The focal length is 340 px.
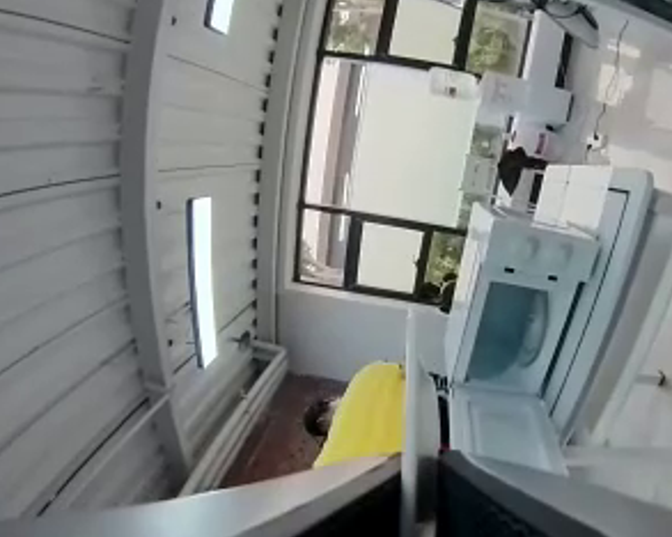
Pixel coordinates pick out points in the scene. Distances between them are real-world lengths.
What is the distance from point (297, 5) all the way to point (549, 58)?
252.1 cm

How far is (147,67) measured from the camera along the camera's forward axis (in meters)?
1.714

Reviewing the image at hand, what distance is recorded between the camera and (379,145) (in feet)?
12.119

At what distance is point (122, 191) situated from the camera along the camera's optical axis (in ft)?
6.467

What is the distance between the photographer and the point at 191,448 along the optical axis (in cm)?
300.1

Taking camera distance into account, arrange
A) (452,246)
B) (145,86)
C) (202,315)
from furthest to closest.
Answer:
(452,246), (202,315), (145,86)

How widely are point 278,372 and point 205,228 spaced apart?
236.2cm

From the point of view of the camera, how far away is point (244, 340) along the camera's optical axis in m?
3.092

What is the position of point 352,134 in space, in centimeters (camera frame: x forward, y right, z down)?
(374.2, 13.6, -147.5)

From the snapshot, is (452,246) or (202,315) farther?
(452,246)

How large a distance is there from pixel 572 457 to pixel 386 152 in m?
3.497

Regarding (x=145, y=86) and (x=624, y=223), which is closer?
(x=624, y=223)

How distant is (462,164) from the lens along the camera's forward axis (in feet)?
11.505

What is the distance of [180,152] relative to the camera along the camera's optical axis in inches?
97.14

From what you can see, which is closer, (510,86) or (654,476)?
(654,476)

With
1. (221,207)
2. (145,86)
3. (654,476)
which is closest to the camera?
(654,476)

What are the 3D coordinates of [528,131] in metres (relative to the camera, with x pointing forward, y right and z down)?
(2.669, 1.660, -1.266)

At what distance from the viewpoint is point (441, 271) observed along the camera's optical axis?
12.676 ft

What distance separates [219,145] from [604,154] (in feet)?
9.772

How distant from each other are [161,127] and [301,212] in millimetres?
2060

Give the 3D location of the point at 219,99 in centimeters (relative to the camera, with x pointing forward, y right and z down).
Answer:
(272.9, -98.4, -134.1)

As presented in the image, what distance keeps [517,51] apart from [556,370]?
379.7 cm

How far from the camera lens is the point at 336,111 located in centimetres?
371.9
